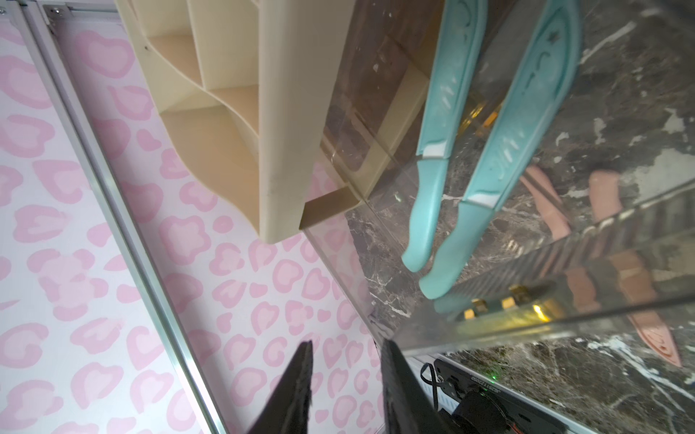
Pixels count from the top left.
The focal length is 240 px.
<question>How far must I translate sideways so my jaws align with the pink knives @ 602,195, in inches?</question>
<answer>Right by 9 inches</answer>
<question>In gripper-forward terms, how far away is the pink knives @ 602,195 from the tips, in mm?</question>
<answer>About 134 millimeters</answer>
